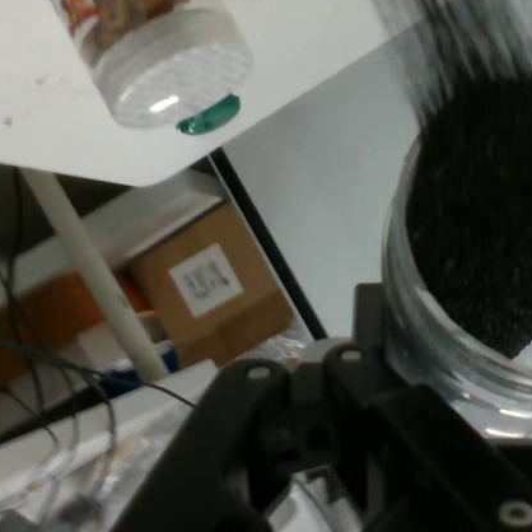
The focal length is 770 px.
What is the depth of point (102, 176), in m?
0.710
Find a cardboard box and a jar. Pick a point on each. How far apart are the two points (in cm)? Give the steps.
Cardboard box: pixel (209, 284), depth ≈ 129.9 cm
Jar: pixel (155, 36), depth ≈ 30.3 cm
Difference across the image ≈ 26.4 cm
Depth difference = 129.9 − 30.3 = 99.6 cm
Distance = √(difference across the image² + depth difference²) = √(26.4² + 99.6²) = 103.0 cm
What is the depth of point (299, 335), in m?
1.291
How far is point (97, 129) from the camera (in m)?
0.614
